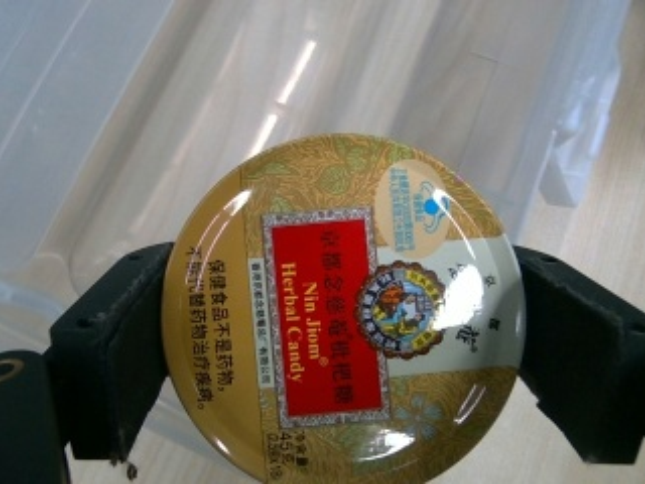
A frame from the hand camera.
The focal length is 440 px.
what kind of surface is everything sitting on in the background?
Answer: a light wood-look surface
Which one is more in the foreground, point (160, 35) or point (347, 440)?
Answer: point (347, 440)
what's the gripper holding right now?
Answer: a round tin of herbal candy
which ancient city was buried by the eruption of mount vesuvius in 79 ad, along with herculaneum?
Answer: pompeii
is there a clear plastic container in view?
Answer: yes, there's a see-through plastic container in the background.
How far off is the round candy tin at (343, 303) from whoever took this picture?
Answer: 3.1 inches
